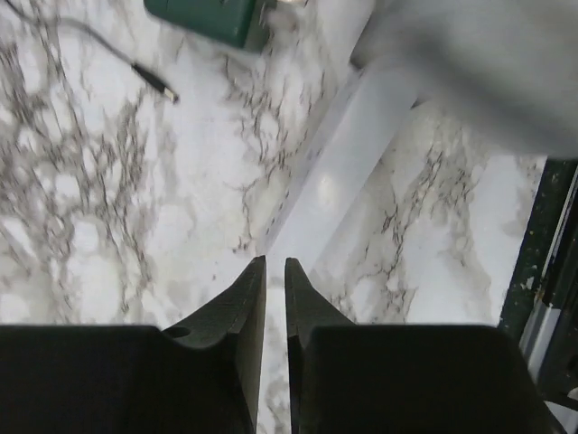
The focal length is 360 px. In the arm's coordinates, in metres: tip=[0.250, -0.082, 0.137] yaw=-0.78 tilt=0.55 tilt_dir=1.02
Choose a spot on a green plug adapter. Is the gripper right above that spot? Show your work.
Green plug adapter: at (236, 23)
Going straight down, the gripper lands at: (299, 207)
Error right in the picture ≈ -0.031 m
Error up in the picture ≈ 0.103 m
Picture right, in the arm's axes = (cos(yaw), sin(yaw)) = (cos(-0.78), sin(-0.78)) = (0.711, -0.703)
Picture up, in the arm's axes = (-sin(yaw), cos(yaw)) = (0.703, 0.711)
Move = error right × picture right + error up × picture up = -0.031 × (0.711, -0.703) + 0.103 × (0.703, 0.711) = (0.050, 0.095) m
Target = tip + move = (0.250, -0.082) + (0.050, 0.095) = (0.300, 0.013) m
Distance to move = √(0.050² + 0.095²) = 0.107 m
Lined up (within 0.02 m)? 0.107 ≥ 0.02, so no
